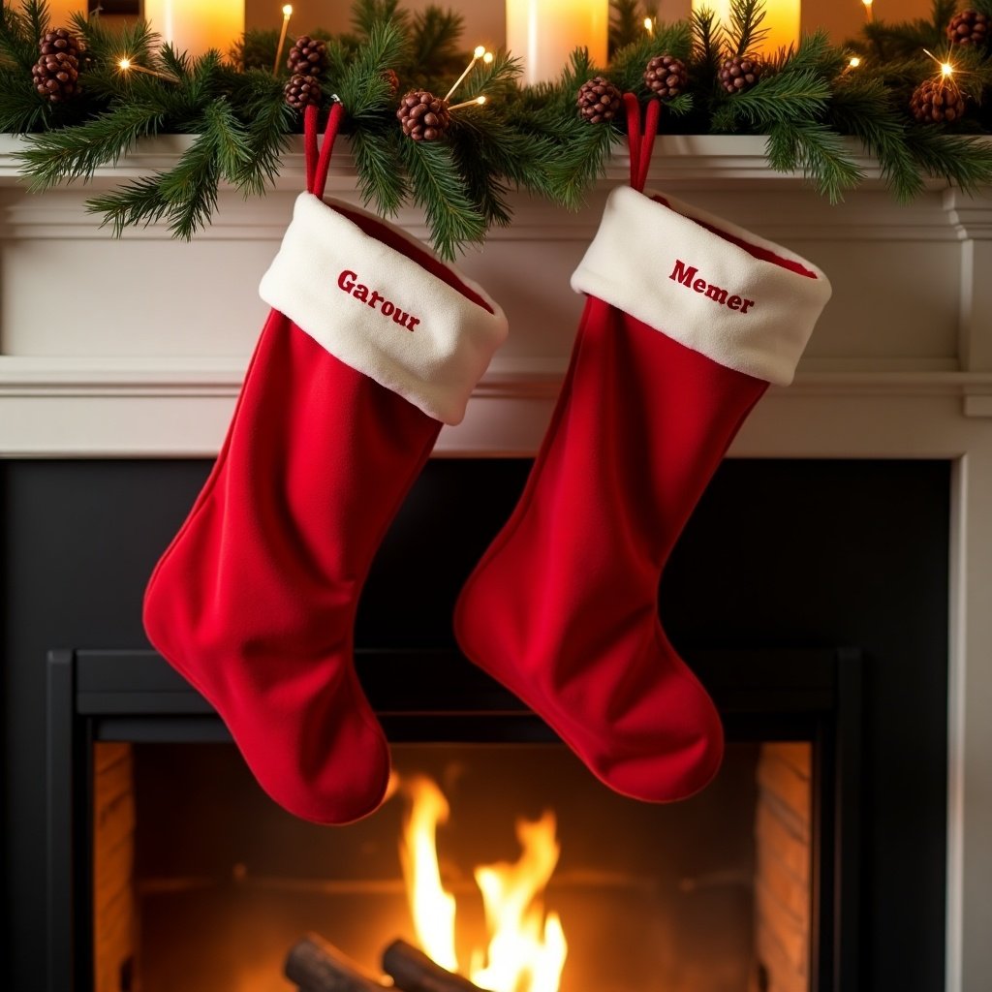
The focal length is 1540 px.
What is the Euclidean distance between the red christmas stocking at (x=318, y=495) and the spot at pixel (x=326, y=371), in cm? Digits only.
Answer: 8.4
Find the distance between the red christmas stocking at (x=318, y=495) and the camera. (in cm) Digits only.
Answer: 103.8
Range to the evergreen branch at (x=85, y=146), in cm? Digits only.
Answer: 104.2
